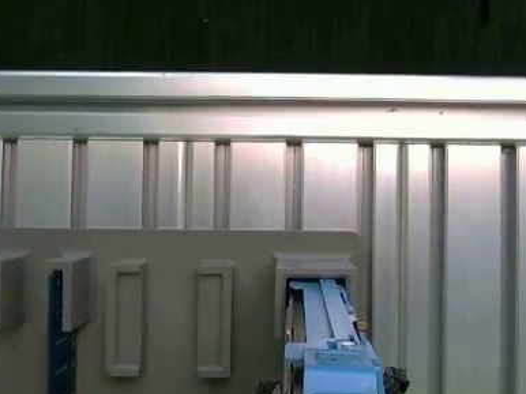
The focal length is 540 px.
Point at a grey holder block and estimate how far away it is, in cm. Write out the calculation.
Location: (215, 273)
Edges: (215, 261), (215, 378)
Apparent size = 378 - 261 = 117 px
Real size ≈ 6.0 cm
Distance from the camera = focal length · real size / apparent size = 540 · 6.0 / 117 = 27.7 cm
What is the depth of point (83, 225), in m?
0.296
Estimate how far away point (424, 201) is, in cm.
29.8
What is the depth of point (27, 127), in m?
0.298
